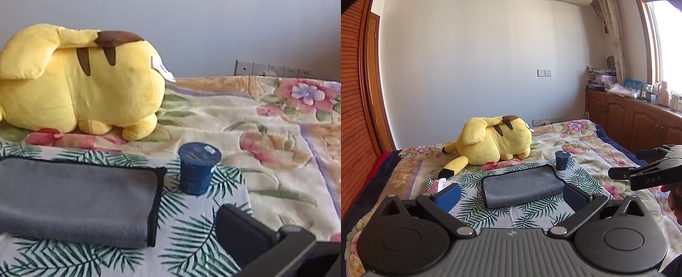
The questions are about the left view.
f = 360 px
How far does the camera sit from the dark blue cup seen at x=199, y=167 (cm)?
53.2 centimeters
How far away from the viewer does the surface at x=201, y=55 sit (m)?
1.708 meters
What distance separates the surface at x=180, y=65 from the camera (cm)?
173.5 centimeters
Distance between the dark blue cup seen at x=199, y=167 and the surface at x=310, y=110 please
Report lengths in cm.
50.6 centimeters
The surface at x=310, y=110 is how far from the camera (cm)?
89.4 centimeters
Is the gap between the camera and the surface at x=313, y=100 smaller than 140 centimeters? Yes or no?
yes
